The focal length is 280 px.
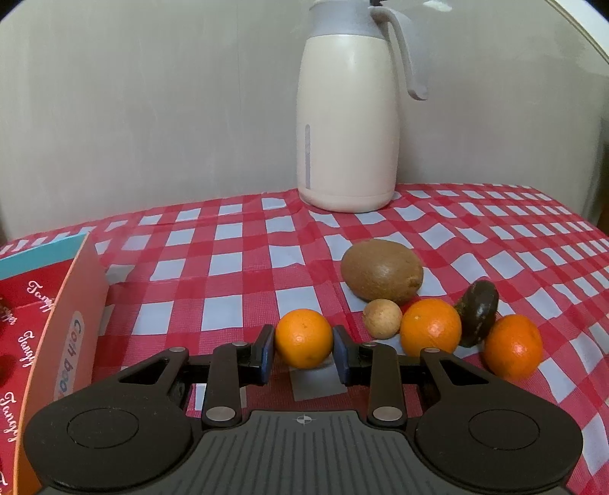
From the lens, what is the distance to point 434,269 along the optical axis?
0.758 ft

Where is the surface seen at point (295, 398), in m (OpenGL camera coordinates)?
(-0.005, -0.072, -0.140)

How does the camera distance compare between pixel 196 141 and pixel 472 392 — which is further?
pixel 196 141

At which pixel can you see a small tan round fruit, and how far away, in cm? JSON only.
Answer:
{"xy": [381, 318], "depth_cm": 16.2}

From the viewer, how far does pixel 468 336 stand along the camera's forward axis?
145 mm

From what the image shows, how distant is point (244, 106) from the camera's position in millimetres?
351

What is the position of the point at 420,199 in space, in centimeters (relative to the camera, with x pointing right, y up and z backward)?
(15.6, 8.6, -35.5)

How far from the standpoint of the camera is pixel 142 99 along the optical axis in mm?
310

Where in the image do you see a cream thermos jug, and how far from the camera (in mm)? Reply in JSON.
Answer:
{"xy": [348, 110], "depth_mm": 258}

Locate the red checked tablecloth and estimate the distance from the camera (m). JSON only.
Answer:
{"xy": [236, 289], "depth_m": 0.216}

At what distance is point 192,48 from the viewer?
0.288m

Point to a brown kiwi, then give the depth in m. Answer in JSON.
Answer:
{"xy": [381, 275], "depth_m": 0.175}

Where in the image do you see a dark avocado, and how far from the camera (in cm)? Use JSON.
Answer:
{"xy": [478, 307], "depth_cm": 14.1}

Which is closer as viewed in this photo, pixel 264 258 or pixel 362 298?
pixel 362 298

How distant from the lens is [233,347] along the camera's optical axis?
3.97 inches

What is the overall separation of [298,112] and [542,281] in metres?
0.318

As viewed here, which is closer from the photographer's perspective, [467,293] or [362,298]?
[467,293]

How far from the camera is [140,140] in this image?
34.2cm

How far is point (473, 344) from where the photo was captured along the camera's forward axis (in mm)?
150

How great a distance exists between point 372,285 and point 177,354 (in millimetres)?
126

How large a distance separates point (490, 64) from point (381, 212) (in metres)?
0.406

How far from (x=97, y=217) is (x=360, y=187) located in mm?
419
